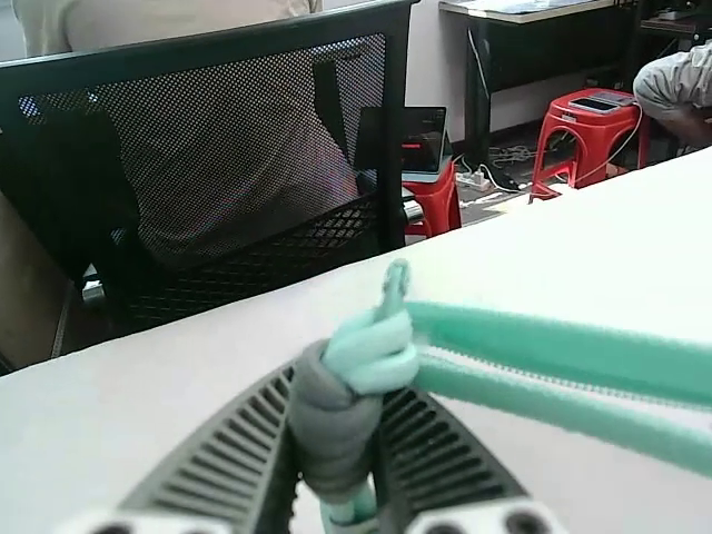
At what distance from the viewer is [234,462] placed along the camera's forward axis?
0.088 m

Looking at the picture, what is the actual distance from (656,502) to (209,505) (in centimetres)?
27.5

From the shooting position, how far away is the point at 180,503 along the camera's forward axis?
0.079 meters

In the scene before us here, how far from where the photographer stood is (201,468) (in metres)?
0.086

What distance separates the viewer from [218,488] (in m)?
0.083

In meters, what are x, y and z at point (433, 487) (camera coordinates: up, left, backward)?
(-0.037, -0.014, -0.083)

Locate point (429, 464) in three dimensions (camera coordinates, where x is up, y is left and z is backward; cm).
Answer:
(-3.5, -1.5, -8.8)

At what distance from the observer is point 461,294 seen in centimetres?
39.0

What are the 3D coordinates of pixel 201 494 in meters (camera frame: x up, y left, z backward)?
(-0.037, 0.023, -0.081)

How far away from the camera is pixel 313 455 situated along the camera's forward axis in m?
0.097

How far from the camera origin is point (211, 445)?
0.092 meters

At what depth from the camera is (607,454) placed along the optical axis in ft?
0.933

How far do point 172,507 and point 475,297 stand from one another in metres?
0.333

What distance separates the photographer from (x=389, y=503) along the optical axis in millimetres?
81
